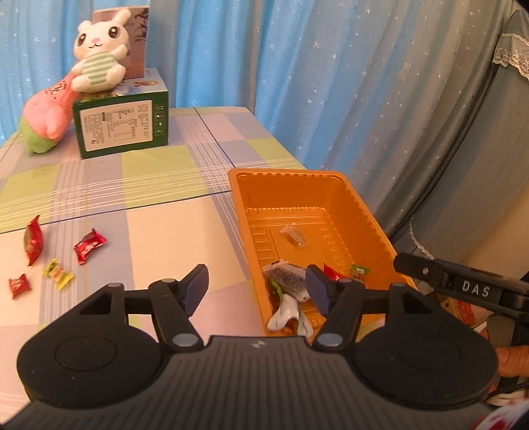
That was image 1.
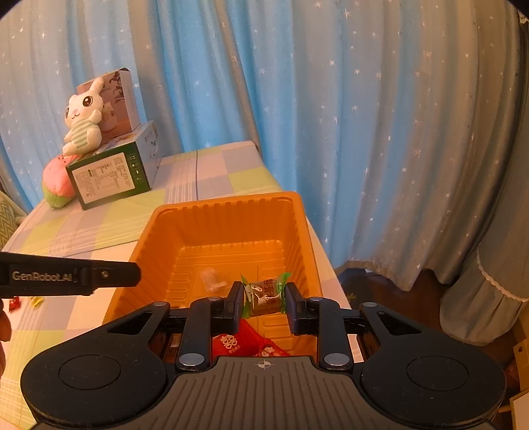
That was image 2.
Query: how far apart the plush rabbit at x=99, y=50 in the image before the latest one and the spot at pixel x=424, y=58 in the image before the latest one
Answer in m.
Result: 1.07
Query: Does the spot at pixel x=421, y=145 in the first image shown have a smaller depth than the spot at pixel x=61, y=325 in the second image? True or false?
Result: false
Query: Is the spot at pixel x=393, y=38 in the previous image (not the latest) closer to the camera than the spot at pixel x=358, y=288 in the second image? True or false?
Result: true
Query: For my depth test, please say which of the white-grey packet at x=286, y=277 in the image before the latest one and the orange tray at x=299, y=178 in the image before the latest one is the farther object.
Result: orange tray
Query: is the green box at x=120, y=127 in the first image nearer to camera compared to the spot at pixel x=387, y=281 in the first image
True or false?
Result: false
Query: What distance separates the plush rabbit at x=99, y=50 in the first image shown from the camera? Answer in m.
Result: 0.33
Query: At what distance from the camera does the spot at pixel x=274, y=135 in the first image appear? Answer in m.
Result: 0.95
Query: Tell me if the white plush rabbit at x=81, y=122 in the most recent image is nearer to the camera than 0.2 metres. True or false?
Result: false
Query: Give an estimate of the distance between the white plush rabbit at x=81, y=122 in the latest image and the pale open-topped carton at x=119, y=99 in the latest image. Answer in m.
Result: 0.13
